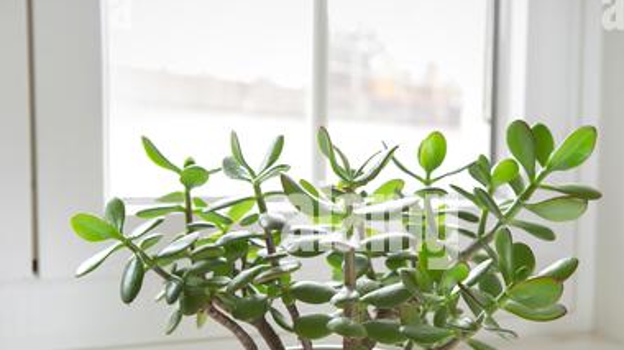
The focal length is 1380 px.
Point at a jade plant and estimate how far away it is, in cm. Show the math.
Position in the image: (357, 253)
Edges: (81, 273), (573, 258)
Apparent size = √((573 - 81)² + (273 - 258)²) = 492 px
Real size ≈ 38.2 cm
Depth = focal length × real size / apparent size = 1380 × 38.2 / 492 = 107.1 cm
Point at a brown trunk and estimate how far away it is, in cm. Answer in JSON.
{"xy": [242, 339], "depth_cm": 109.9}
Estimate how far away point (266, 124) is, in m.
1.447
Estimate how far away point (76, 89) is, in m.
1.292
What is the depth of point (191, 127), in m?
1.410
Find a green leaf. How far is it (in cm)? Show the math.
Position in the image: (575, 191)
Edges: (541, 186), (601, 194)
Apparent size = √((601 - 541)² + (194 - 186)²) = 61 px
Real size ≈ 4.7 cm
Depth = focal length × real size / apparent size = 1380 × 4.7 / 61 = 106.3 cm
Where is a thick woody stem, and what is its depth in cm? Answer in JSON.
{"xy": [291, 304], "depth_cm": 109.0}
